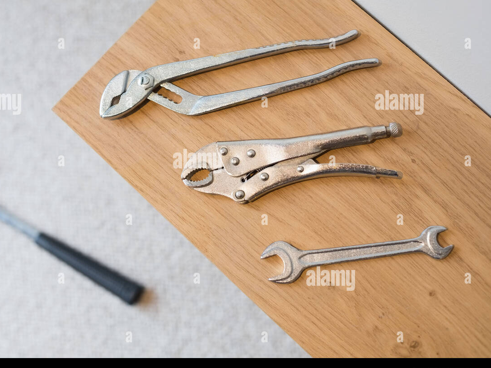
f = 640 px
how far is the black rubber hammer handle seen at [91, 269] from the point at [264, 158] in real life
(in cm)
37.3
Would the hammer be more than 50 centimetres from the camera in this shot?
Yep
Depth of the wrench shaft from the viewer? (in cm)
57.7
Need the closer of the black rubber hammer handle and the open-end wrench to the camera.
open-end wrench
Let me know the depth of the point at [264, 158]. (in cm)
58.6
What distance is the point at [473, 190] from the camera at? (in cm)
57.5
Guess how far the point at [434, 76] is from the lens. (in cm)
58.7
